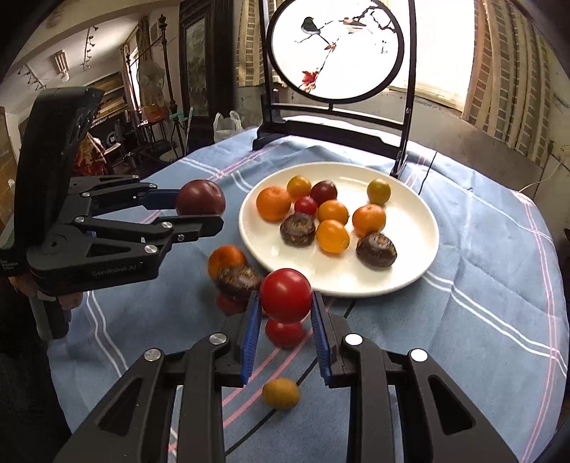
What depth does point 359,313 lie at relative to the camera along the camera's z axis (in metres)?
0.191

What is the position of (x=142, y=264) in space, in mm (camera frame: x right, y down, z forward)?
(-74, 11, 95)

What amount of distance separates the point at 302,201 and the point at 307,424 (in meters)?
0.247

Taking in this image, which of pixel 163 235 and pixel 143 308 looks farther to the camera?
pixel 143 308

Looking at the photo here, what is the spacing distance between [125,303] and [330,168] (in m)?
0.364

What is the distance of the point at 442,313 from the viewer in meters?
0.181

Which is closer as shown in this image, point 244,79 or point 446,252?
point 446,252

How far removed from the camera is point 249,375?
73 millimetres

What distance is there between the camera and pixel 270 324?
174mm

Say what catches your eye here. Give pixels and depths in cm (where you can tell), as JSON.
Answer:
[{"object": "dark brown fruit", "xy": [238, 281], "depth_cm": 17.8}, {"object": "black framed round screen", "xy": [338, 53]}, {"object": "small yellow-green fruit", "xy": [281, 393], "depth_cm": 12.6}, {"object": "plate", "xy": [409, 270], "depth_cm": 20.1}, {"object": "red tomato", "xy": [285, 295], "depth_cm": 10.7}, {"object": "plum", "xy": [200, 197], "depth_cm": 15.2}]

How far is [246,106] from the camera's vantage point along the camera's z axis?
140.3 centimetres

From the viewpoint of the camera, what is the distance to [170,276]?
236 millimetres

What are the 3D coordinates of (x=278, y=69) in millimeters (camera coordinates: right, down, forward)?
(-19, -395, 386)

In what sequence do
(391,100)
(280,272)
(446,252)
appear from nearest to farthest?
1. (280,272)
2. (446,252)
3. (391,100)

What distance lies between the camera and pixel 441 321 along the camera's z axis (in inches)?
6.90

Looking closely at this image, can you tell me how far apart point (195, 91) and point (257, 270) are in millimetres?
1811

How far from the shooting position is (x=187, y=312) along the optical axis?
0.665ft

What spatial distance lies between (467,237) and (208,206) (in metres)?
0.359
